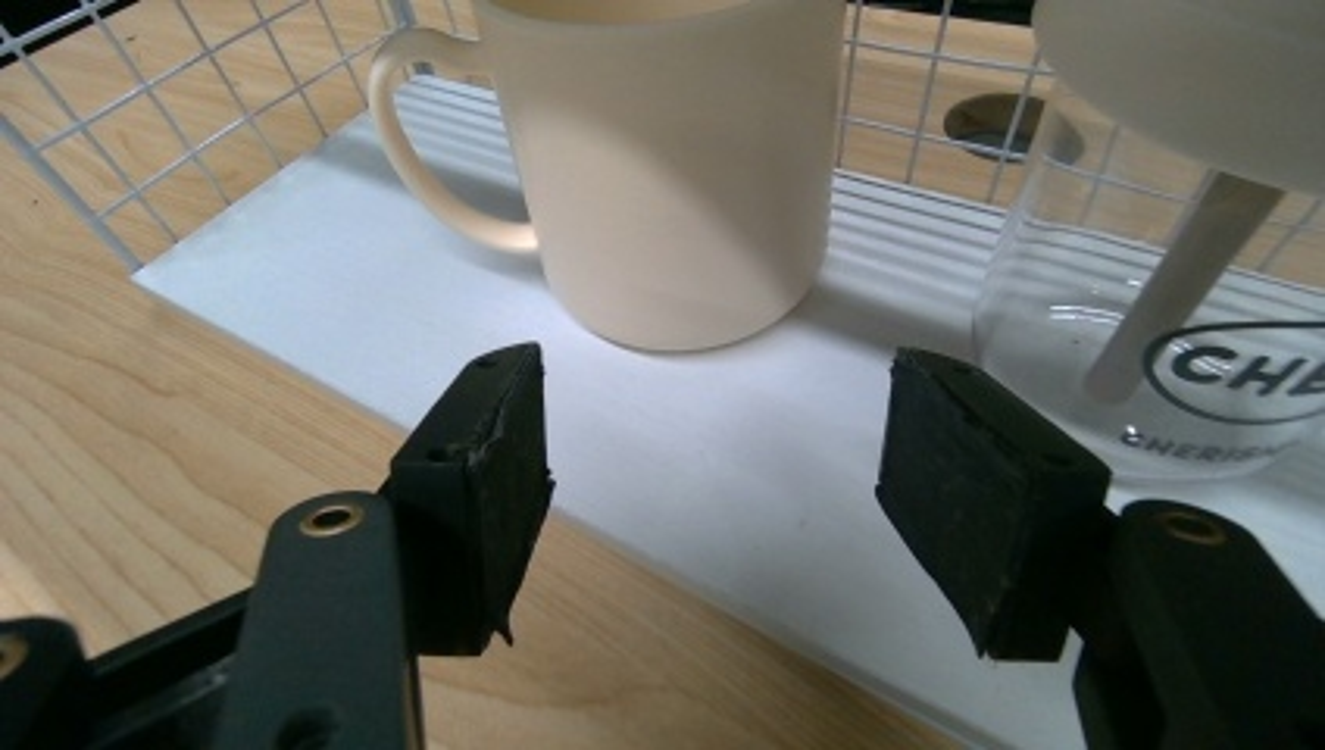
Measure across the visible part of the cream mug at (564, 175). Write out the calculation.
Real span ~ 11.4 cm
Edge pixels: (401, 175), (829, 175)
Span in the image = 829 - 401 = 428 px
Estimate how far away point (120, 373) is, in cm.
23.6
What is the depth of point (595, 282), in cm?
17.6
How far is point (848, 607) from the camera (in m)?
0.143
